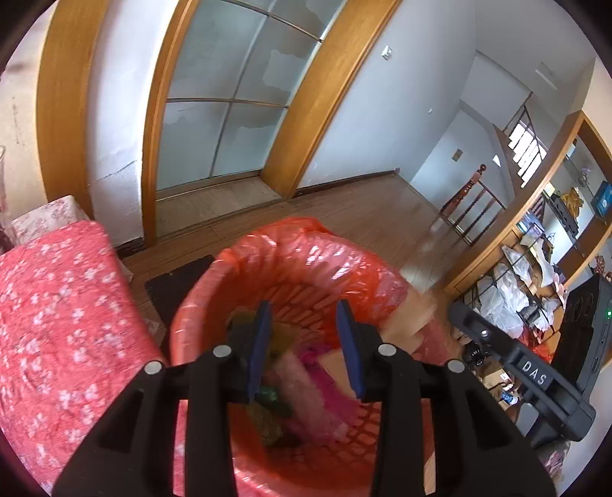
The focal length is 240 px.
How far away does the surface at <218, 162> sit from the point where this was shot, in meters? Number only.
1.292
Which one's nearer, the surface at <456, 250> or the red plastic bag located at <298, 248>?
red plastic bag located at <298, 248>
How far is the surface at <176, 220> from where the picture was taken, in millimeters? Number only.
1091
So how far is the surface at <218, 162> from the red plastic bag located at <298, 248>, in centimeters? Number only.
126.4
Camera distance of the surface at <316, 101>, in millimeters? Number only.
1185
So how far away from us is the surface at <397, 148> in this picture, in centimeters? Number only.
262.7
